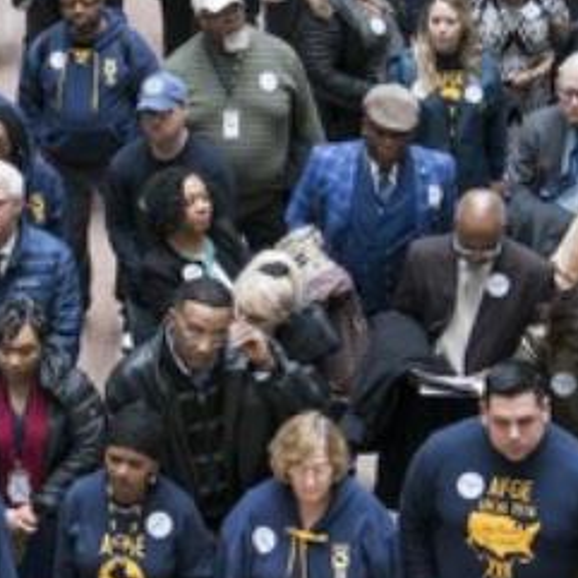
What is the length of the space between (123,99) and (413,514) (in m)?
2.96

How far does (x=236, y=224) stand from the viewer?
800cm

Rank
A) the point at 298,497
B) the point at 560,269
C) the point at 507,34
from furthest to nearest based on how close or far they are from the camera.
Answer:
the point at 507,34 → the point at 560,269 → the point at 298,497

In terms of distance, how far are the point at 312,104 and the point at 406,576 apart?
8.53ft

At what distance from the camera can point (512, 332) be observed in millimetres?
7059

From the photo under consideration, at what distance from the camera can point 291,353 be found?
671cm

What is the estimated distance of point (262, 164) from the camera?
827cm

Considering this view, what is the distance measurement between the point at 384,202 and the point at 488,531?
6.11 ft

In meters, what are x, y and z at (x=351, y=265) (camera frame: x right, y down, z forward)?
(0.23, -0.09, 7.70)

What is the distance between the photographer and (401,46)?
8.77 metres

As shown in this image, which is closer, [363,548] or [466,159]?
[363,548]

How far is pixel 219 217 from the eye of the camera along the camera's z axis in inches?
296

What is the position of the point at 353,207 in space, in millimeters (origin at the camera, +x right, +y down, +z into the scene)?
(238, -302, 7598)

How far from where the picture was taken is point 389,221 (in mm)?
7608

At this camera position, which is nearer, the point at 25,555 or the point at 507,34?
the point at 25,555

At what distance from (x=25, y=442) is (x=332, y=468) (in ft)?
3.72

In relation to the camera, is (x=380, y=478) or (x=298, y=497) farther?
(x=380, y=478)

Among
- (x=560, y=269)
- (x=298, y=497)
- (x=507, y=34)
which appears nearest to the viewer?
(x=298, y=497)

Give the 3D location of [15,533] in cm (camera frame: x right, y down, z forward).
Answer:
(-88, 79, 649)

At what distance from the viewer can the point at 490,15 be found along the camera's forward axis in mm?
8720

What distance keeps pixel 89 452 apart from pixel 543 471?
145 centimetres

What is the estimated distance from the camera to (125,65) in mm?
8520

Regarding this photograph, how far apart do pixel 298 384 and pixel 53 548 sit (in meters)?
0.98
